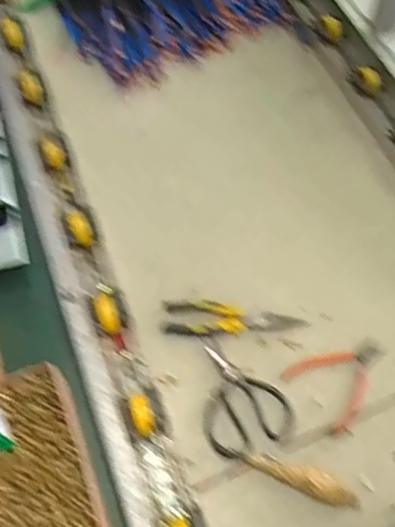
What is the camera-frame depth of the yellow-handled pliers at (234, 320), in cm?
77.8
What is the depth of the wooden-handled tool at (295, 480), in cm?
67.3
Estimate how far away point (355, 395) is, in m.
0.748
